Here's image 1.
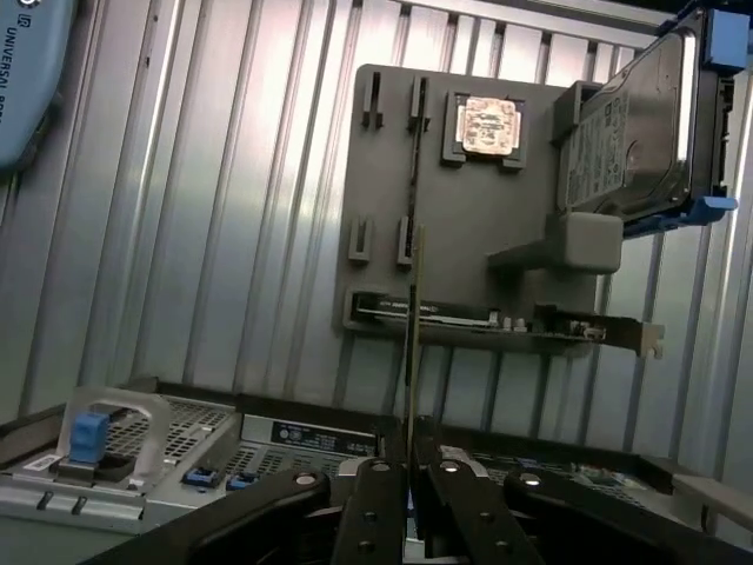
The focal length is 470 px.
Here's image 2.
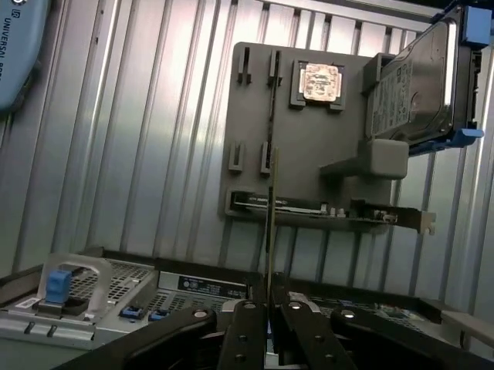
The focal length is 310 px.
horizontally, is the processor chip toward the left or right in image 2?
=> Right
